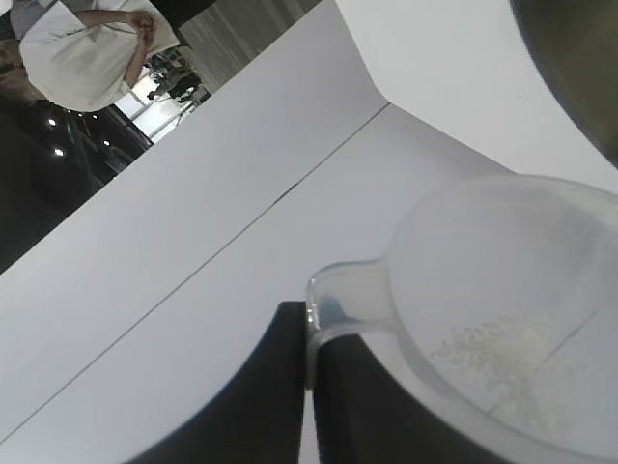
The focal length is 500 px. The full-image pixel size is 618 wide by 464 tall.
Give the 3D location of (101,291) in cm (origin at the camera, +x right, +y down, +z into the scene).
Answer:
(-31.0, 10.6, 73.8)

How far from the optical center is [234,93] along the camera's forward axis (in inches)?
31.63

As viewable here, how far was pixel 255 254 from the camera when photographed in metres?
0.639

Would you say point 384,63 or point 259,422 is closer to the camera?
point 259,422

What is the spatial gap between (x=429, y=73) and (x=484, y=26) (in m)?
0.106

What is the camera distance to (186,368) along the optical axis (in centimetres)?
60.7

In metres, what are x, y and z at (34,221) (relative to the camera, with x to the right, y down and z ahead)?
(-1.804, 0.022, 3.262)

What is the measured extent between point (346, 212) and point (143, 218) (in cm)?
33.8

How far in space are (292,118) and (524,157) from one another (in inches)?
15.31

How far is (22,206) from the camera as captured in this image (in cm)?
321.0

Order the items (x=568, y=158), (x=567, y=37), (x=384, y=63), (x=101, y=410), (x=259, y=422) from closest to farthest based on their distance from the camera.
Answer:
(x=259, y=422)
(x=567, y=37)
(x=568, y=158)
(x=384, y=63)
(x=101, y=410)

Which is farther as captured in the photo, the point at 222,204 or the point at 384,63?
the point at 222,204

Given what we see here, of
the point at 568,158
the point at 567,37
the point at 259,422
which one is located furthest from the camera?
the point at 568,158

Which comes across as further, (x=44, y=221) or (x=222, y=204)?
(x=44, y=221)

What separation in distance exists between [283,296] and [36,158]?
10.788 ft

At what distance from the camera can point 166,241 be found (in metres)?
0.725

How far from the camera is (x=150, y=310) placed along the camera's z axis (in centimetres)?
68.0

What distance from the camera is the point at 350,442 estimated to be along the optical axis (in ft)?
0.217

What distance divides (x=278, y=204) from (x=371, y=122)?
16.1 cm

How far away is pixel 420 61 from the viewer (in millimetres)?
429

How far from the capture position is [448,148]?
22.76 inches

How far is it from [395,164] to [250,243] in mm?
210

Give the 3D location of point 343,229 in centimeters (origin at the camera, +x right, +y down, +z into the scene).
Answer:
(3.3, 1.3, 59.4)
